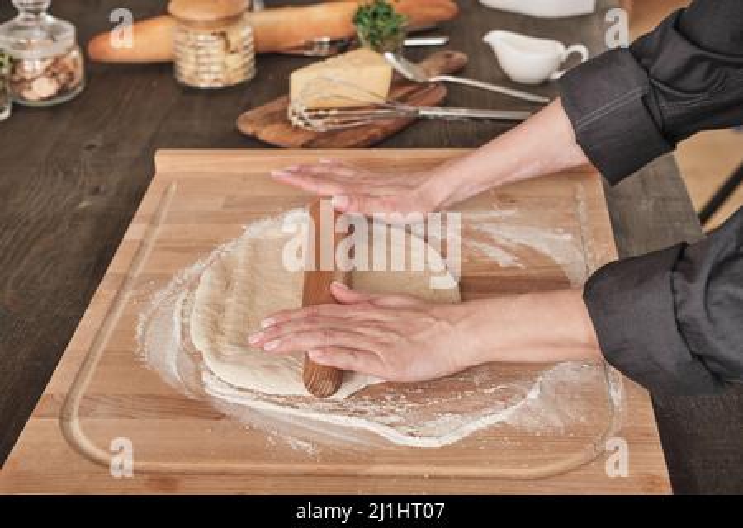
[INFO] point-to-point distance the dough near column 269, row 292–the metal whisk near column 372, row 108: 0.41 m
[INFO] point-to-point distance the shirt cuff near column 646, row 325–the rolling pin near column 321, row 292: 0.34 m
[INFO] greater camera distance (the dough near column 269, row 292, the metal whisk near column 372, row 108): The metal whisk
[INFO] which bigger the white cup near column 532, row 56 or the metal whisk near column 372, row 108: The metal whisk
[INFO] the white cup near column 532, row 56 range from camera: 1.92 m
